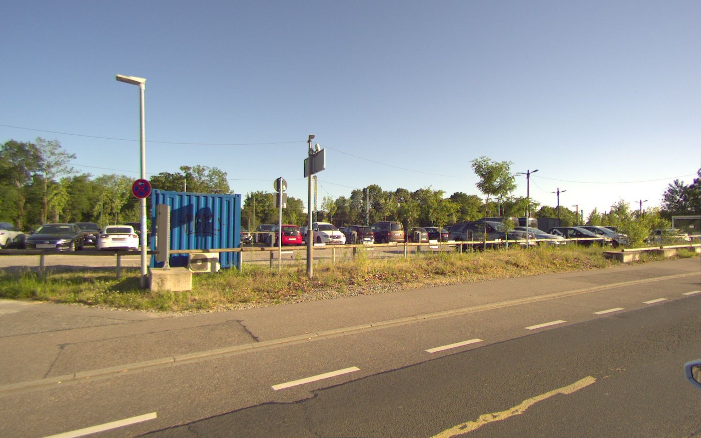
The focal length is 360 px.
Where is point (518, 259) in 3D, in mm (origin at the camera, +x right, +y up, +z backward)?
(6267, -1381, -13590)

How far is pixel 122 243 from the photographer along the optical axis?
18.6 meters

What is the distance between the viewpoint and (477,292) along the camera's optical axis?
28.4 ft

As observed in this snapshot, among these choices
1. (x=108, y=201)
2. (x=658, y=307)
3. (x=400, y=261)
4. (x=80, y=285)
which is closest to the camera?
(x=658, y=307)

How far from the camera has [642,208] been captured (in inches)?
972

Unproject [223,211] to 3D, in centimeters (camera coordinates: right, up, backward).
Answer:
(-394, 29, -1096)

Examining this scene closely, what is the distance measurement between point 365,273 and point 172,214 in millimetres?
5724

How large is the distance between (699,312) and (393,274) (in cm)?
640

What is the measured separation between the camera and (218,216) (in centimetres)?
1086

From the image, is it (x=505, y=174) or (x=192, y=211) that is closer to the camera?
(x=192, y=211)

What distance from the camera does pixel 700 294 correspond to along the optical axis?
8282 millimetres

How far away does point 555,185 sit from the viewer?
6027 centimetres

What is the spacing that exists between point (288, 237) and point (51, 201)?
44.2 ft

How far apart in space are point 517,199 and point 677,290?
6.56 meters

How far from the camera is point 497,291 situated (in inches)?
349

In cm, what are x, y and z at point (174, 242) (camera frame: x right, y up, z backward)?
(-511, -56, -1029)

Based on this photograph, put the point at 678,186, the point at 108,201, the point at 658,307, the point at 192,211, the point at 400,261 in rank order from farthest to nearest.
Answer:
the point at 678,186 → the point at 108,201 → the point at 400,261 → the point at 192,211 → the point at 658,307

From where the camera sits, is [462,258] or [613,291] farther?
[462,258]

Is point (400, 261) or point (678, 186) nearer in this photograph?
point (400, 261)

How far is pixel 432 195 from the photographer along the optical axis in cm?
1250

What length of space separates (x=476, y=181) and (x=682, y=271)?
7985 millimetres

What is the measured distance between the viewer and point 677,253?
18.6 m

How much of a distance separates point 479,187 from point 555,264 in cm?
418
